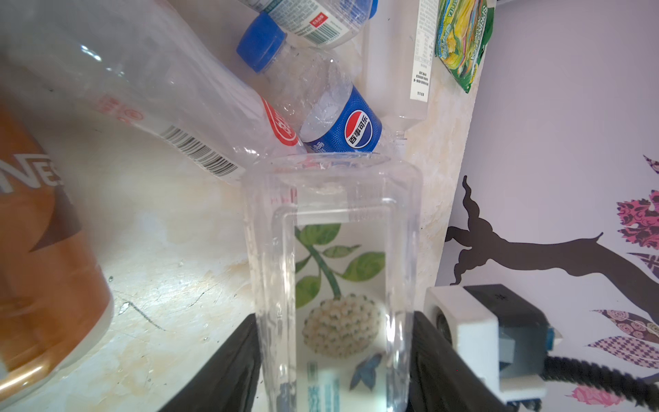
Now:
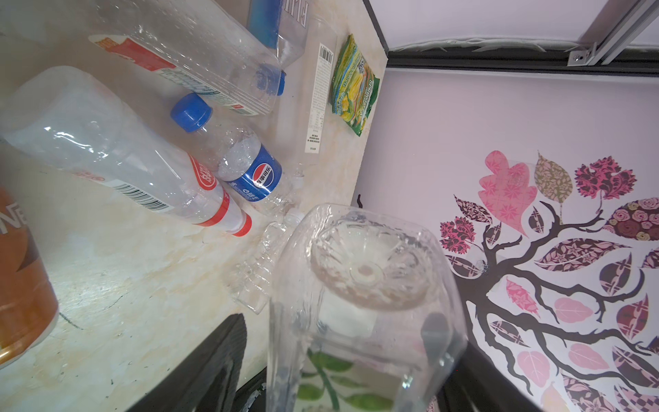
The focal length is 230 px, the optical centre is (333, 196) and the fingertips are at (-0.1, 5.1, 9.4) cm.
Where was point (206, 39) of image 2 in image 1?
out of view
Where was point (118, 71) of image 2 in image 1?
out of view
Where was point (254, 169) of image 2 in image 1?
[346, 119]
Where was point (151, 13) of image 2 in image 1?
out of view
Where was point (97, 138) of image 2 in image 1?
[103, 34]
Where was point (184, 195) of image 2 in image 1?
[257, 151]
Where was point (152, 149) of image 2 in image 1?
[201, 67]
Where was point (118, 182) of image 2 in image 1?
[163, 123]
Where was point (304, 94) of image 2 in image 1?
[405, 10]
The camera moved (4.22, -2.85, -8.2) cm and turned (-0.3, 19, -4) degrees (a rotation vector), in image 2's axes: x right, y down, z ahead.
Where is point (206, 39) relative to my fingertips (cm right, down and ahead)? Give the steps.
Same point in image 1: out of view, so can't triangulate
Depth ≈ 17.7 cm
Right of the camera ≈ -9.8 cm
Down from the camera ≈ -11.3 cm
Offset = (right, down, depth) − fingertips = (-9.8, -11.3, 17.7) − (-0.1, 5.1, 9.4) = (-9.7, -16.4, 8.3) cm
Would closing now pinch that exact spot? no
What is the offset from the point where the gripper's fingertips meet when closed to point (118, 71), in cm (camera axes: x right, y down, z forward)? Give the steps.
Same point in image 1: out of view, so can't triangulate
Depth ≈ 17.7 cm
Right of the camera ≈ -16.6 cm
Down from the camera ≈ -9.0 cm
Offset = (right, down, depth) − fingertips = (-16.6, -9.0, 17.7) − (-0.1, 5.1, 9.4) = (-16.5, -14.1, 8.3) cm
Would closing now pinch that exact spot? no
